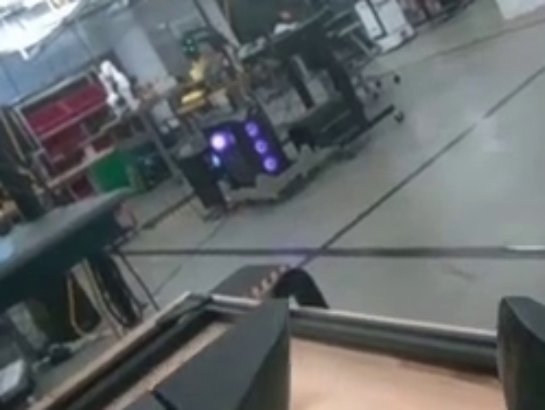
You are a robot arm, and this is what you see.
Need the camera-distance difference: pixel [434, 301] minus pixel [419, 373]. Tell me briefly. Pixel [434, 301] is farther from the camera than pixel [419, 373] by 2.06 m.
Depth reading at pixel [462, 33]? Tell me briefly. From the viewpoint of this photo, pixel [462, 33] is 5.94 m away.
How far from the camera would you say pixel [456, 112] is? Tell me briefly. Pixel [456, 112] lies at roughly 4.69 m from the camera.
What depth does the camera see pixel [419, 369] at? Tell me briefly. The range from the camera to pixel [419, 369] is 0.52 m.
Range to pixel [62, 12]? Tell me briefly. The estimated depth of pixel [62, 12] from the camera is 5.14 m.
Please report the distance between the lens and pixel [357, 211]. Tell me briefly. Pixel [357, 211] sits 3.90 m from the camera.
